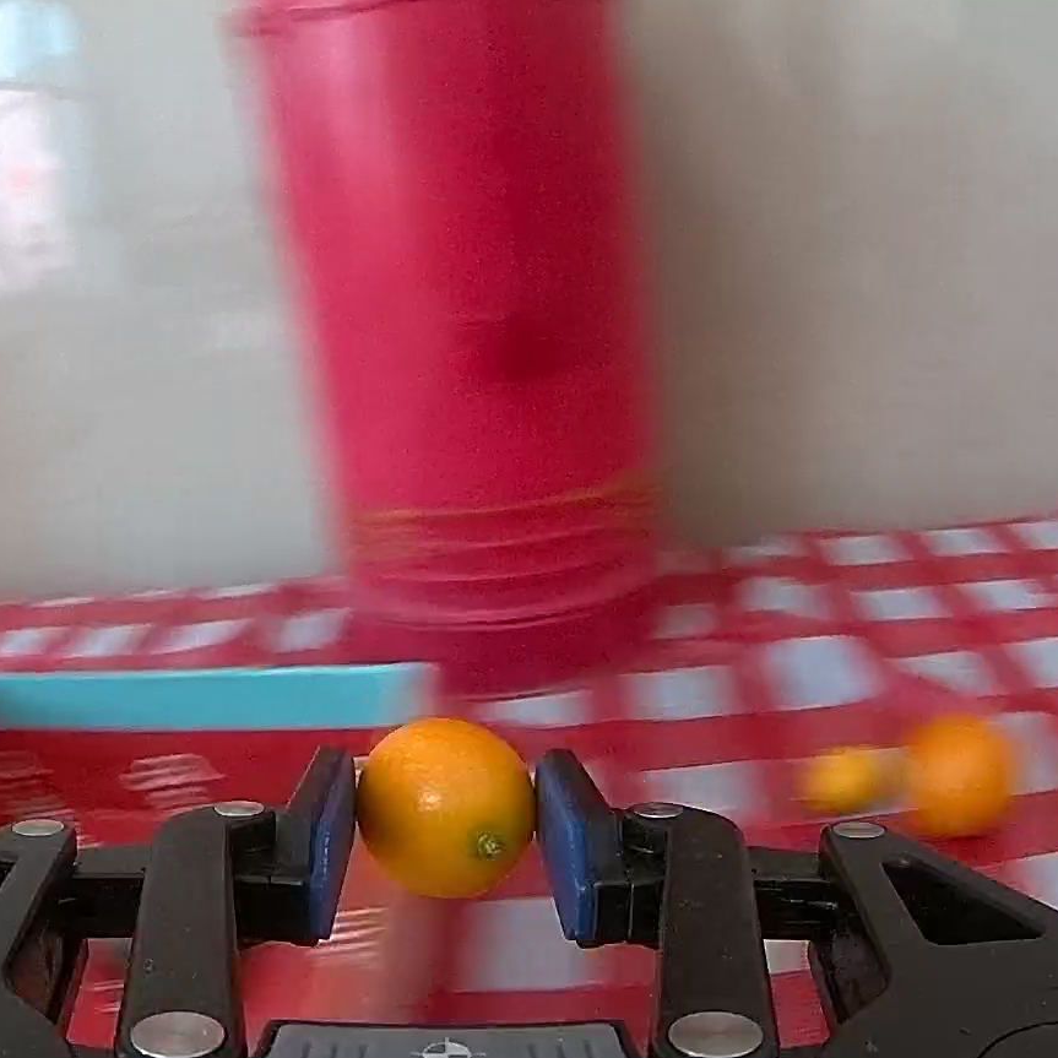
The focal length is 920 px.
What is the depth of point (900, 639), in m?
0.341
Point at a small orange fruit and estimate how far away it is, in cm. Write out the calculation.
Position in the image: (444, 802)
Opposite edges: (445, 719), (445, 898)
Apparent size = 898 - 719 = 179 px
Physical size: about 2.7 cm
Distance = focal length * physical size / apparent size = 920 * 2.7 / 179 = 13.9 cm
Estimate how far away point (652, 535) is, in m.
0.364
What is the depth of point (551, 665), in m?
0.349
